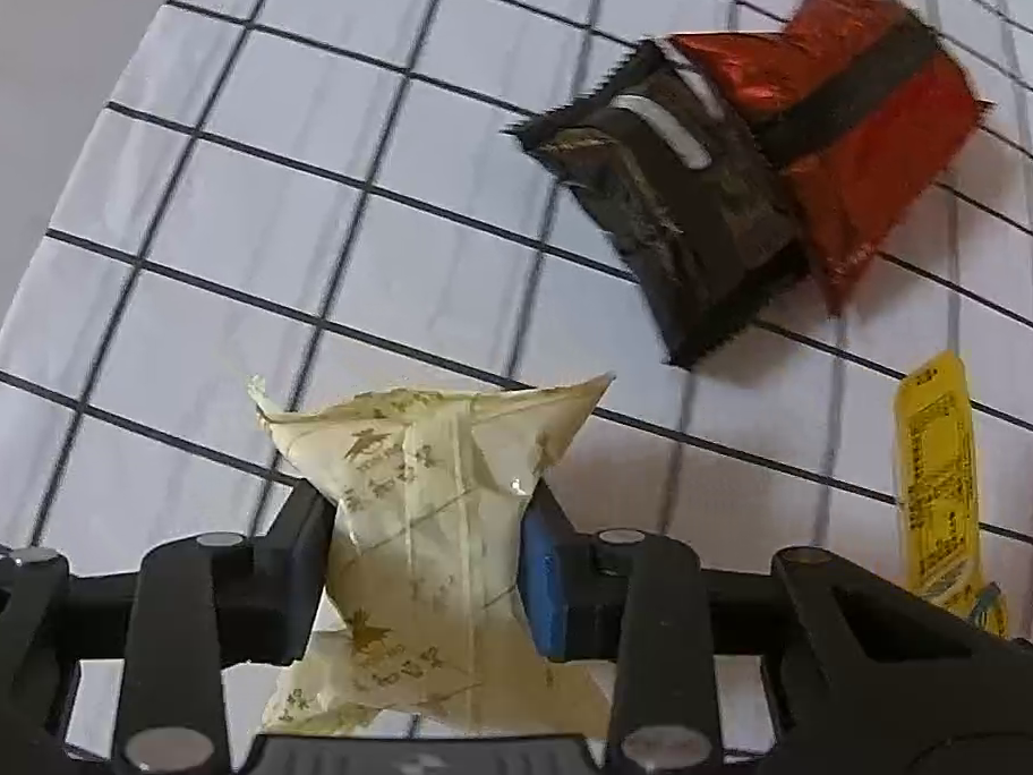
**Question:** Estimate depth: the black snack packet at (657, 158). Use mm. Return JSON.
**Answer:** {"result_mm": 191}

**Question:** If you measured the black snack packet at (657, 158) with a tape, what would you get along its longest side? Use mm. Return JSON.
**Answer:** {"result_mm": 70}

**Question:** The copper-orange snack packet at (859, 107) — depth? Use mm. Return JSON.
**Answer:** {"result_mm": 203}

